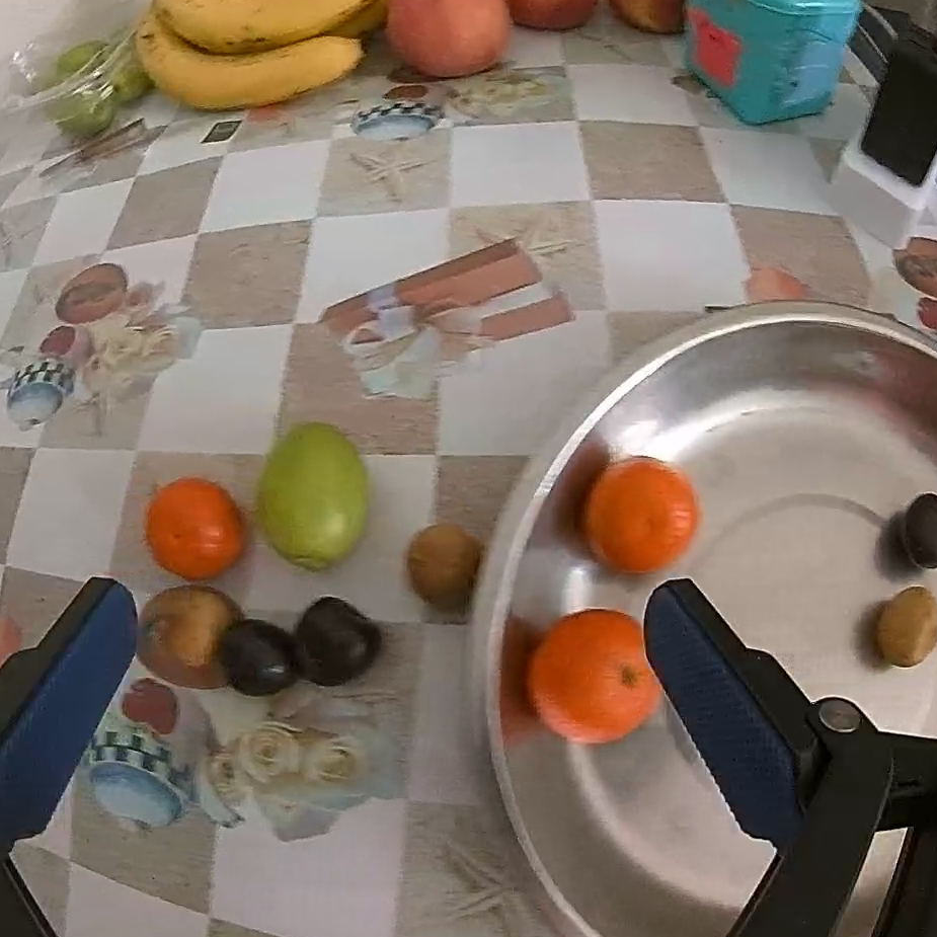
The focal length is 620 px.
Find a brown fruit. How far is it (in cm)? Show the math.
Pixel: (442, 555)
Edge pixels: (430, 604), (453, 523)
Apparent size = sqrt((453 - 430)^2 + (604 - 523)^2) = 84 px
Actual size: about 2.7 cm
Distance = focal length * actual size / apparent size = 620 * 2.7 / 84 = 19.9 cm
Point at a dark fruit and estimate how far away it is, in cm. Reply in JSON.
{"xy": [335, 638], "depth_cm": 18.5}
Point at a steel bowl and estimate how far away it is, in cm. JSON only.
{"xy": [807, 418], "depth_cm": 19.5}
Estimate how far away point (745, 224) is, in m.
0.24
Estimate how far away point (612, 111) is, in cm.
29.0
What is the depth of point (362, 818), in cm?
17.4
